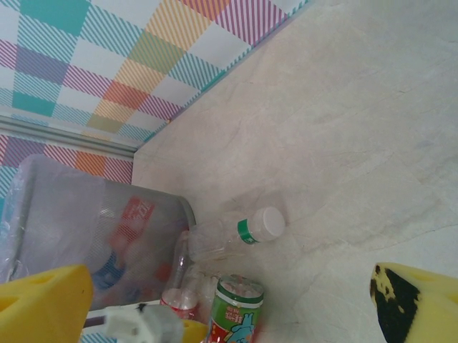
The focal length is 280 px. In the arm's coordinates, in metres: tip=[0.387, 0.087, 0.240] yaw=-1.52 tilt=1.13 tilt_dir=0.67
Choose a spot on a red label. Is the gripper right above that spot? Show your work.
Red label: pixel (136, 217)
Going straight down, the gripper lands at: (447, 277)
Offset right in the image ~ -0.385 m
Offset up in the image ~ 0.101 m
Image right, in the arm's axes = (cos(yaw), sin(yaw)) = (cos(-1.52), sin(-1.52)) = (0.051, -0.999)
Image up, in the arm's axes = (-sin(yaw), cos(yaw)) = (0.999, 0.051)
Move = offset right * image right + offset up * image up = -0.385 * (0.051, -0.999) + 0.101 * (0.999, 0.051) = (0.081, 0.390) m
New position = tip + move = (0.387, 0.087) + (0.081, 0.390) = (0.468, 0.477) m
Distance to move = sqrt(0.081**2 + 0.390**2) = 0.398 m
Lined up (within 0.02 m)? 0.398 >= 0.02, so no
